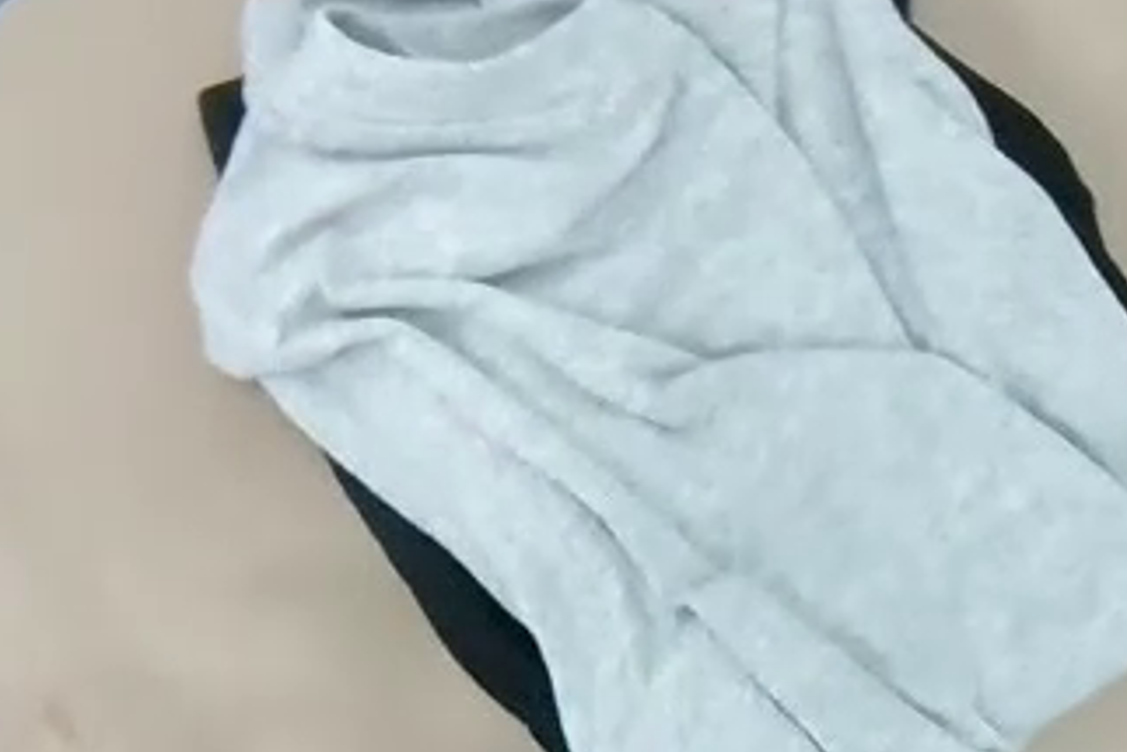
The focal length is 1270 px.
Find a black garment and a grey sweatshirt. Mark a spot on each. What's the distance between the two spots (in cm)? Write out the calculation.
Black garment: pixel (442, 599), depth ~ 31.8 cm
Grey sweatshirt: pixel (719, 410), depth ~ 30.5 cm
Offset across the image ~ 8.5 cm
Depth offset = 31.8 - 30.5 = 1.3 cm
Total distance = sqrt(offset across the image**2 + depth offset**2) = sqrt(8.5**2 + 1.3**2) = 8.6 cm
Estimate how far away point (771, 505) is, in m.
0.308
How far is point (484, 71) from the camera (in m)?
0.272
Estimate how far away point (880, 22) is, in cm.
30.7
